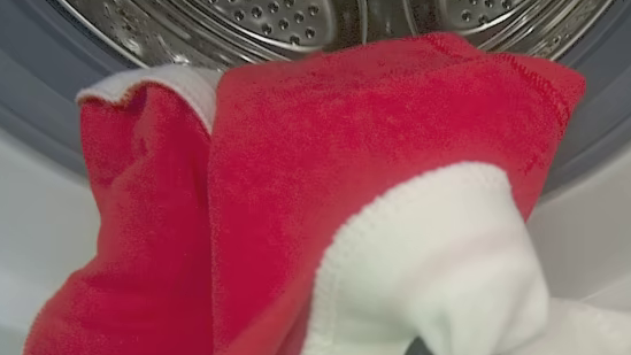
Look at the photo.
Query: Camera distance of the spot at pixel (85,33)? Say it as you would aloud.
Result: Thirty-one centimetres
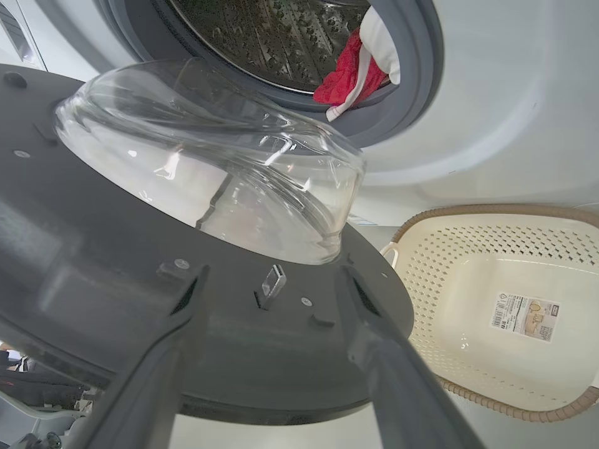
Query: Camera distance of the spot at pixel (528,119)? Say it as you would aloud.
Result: Twenty-five centimetres
